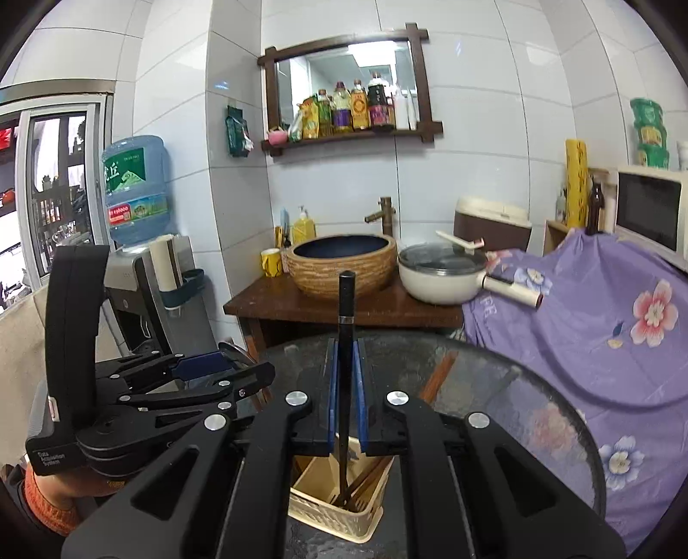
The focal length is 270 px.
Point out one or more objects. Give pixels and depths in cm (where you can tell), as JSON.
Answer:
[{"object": "caddy", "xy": [339, 511]}, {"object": "water dispenser", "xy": [142, 257]}, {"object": "black chopstick", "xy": [345, 310], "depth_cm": 12.3}]

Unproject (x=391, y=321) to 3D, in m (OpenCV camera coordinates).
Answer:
(0.135, 0.124, 0.734)

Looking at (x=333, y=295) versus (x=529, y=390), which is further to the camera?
(x=333, y=295)

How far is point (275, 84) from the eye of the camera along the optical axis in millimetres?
955

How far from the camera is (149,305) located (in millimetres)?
708

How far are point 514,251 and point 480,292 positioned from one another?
224mm

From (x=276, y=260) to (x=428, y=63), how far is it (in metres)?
1.100

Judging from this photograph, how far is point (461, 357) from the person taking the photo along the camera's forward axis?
1.711ft

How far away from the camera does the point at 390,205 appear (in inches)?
39.66

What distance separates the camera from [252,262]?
107.6cm

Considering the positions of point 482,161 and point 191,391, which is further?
point 482,161

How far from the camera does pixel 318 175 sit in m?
1.104

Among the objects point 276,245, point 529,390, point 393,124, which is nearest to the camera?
point 529,390

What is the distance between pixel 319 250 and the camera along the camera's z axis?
106.1 centimetres

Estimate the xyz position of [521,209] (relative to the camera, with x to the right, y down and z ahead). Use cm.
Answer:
(66.0, -25.3, 79.7)

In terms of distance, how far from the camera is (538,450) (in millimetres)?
257

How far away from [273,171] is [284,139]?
18.9cm

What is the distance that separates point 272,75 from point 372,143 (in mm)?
598
